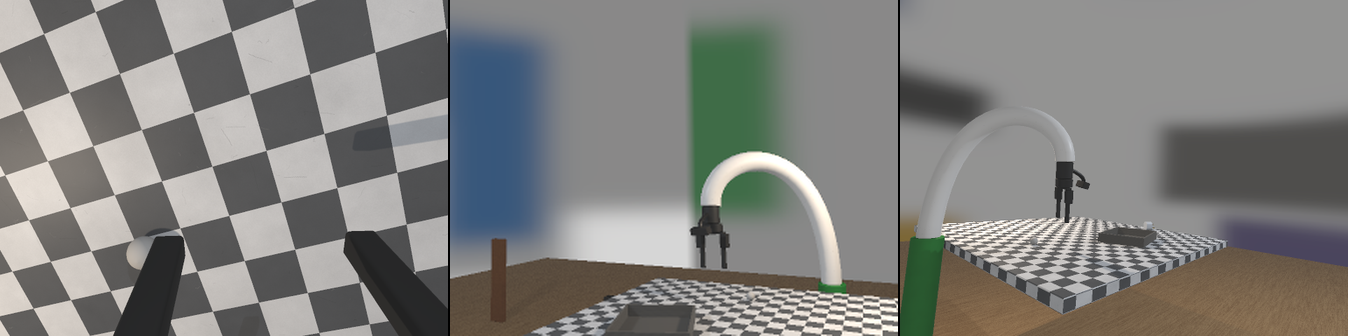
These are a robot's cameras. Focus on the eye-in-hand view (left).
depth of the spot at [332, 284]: 0.231 m.
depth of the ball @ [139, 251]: 0.213 m.
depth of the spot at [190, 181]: 0.219 m.
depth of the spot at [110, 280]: 0.252 m.
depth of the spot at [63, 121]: 0.216 m.
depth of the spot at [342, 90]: 0.190 m.
